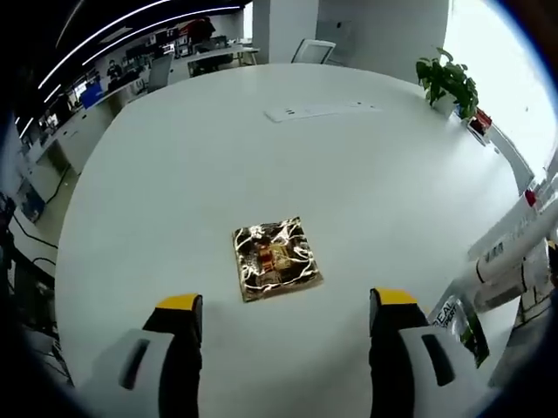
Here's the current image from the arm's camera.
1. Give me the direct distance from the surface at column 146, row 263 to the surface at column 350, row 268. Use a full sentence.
The surface at column 146, row 263 and the surface at column 350, row 268 sit about 0.189 m from each other.
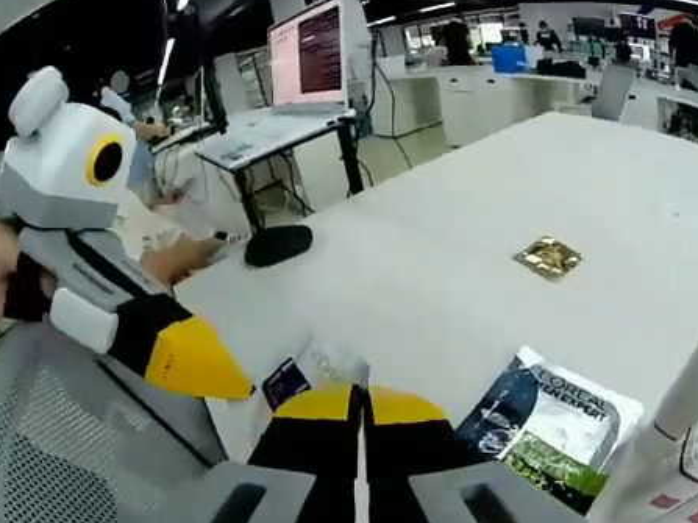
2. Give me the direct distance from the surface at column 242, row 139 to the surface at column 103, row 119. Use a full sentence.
The surface at column 242, row 139 and the surface at column 103, row 119 sit about 0.532 m from each other.
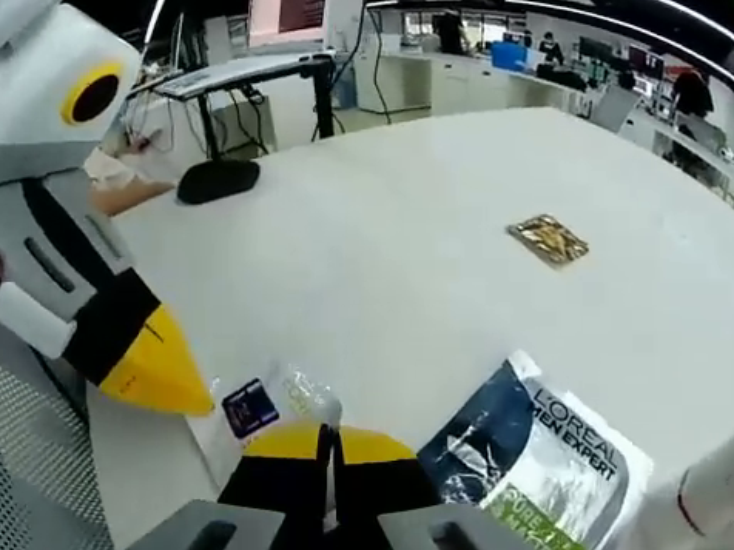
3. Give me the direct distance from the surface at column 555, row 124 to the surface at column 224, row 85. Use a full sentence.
The surface at column 555, row 124 and the surface at column 224, row 85 sit about 0.724 m from each other.
